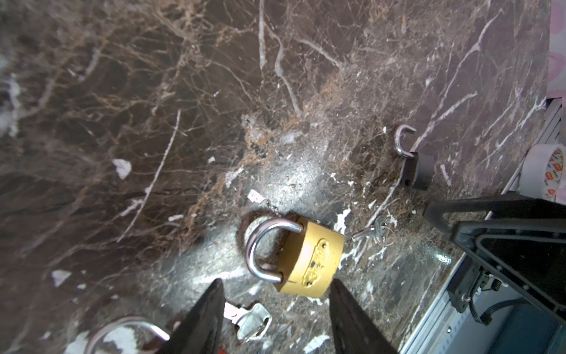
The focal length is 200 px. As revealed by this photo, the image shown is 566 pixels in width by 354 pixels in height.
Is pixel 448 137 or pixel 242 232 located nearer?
pixel 242 232

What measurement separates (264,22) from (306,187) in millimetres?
95

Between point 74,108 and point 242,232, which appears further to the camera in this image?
point 242,232

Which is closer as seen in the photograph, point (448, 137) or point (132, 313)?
point (132, 313)

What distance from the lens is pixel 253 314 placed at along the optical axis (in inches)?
5.38

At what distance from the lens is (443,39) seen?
0.179 metres

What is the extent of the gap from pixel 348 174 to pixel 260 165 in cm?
7.6

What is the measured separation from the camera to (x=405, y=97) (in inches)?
6.71

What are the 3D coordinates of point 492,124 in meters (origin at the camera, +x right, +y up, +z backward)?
(0.282, 0.063, -0.257)

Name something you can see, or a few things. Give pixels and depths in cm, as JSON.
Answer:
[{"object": "brass padlock", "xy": [309, 257], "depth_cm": 13.0}]

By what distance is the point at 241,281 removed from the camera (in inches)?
5.14

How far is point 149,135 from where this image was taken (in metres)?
0.094

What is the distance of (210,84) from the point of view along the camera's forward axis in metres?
0.101

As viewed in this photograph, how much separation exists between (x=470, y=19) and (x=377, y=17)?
133 millimetres

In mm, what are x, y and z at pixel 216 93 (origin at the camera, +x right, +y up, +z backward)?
(-31, 40, -103)

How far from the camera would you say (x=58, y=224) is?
8.5 centimetres

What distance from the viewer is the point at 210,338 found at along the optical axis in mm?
78

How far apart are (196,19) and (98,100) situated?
0.055m
